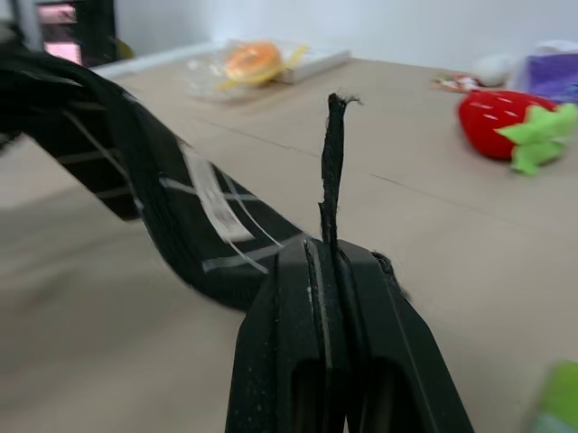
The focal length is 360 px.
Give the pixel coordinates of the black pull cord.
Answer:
(333, 162)

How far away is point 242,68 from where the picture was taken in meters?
0.558

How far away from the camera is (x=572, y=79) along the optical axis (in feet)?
1.383

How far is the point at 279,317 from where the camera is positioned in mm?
62

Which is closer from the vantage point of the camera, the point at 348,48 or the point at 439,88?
the point at 439,88

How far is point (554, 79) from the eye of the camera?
0.435m

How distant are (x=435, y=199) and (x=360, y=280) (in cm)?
25.4

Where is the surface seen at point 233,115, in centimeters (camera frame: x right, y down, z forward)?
(-6.9, -14.2, 49.2)

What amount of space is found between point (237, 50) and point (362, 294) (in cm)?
61.5

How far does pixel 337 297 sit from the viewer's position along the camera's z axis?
0.068 m

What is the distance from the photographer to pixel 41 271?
250 millimetres

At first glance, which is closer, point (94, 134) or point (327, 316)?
point (327, 316)

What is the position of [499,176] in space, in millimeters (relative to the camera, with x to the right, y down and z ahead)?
(195, -38, 320)

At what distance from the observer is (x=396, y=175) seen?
333 mm

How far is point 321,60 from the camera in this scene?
2.068 ft

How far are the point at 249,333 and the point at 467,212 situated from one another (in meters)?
0.265

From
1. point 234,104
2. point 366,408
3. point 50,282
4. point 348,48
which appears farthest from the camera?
point 348,48

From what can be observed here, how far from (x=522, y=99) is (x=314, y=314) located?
1.203ft
